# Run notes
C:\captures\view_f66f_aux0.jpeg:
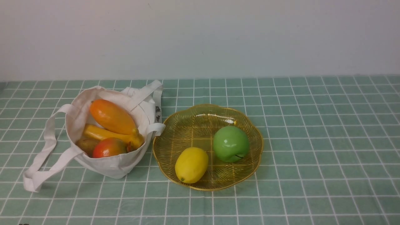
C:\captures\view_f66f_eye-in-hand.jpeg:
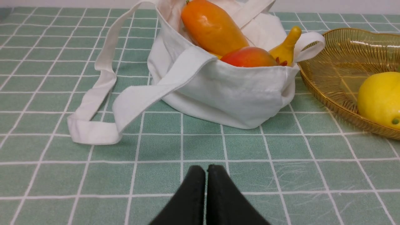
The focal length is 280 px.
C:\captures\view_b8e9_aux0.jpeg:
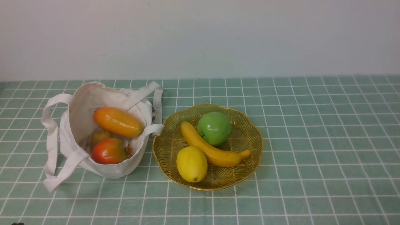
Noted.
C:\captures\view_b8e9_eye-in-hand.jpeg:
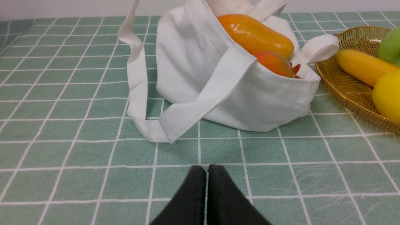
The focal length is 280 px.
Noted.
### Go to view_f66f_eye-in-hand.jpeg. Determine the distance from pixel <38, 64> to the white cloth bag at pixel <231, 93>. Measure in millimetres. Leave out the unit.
291

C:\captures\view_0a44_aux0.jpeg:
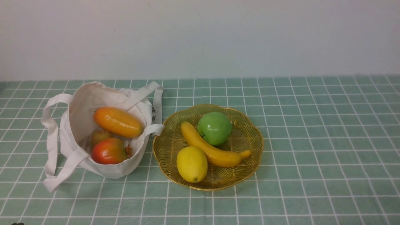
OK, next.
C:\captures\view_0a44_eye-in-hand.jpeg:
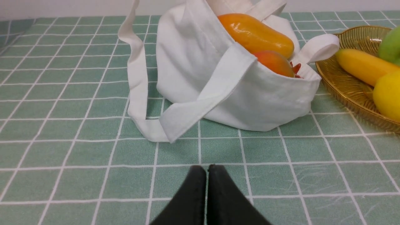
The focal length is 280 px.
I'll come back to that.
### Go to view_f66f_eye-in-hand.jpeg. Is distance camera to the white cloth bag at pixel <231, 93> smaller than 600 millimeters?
yes

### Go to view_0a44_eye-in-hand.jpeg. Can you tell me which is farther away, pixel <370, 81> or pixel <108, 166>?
pixel <370, 81>

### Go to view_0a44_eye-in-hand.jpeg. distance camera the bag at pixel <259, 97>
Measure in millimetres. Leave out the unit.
278

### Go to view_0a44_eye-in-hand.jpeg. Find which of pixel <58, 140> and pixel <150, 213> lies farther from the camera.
pixel <58, 140>

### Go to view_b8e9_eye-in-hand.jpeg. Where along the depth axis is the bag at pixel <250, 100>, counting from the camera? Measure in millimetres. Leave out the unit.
284

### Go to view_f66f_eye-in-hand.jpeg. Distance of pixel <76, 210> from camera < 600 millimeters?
yes

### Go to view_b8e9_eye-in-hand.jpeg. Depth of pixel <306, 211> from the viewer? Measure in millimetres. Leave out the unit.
254

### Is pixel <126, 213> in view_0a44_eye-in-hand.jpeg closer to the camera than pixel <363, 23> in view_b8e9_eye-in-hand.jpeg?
yes

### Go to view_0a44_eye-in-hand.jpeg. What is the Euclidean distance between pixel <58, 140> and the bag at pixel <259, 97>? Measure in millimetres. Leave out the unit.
223

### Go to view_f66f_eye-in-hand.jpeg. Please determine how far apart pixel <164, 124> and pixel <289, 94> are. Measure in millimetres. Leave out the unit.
143

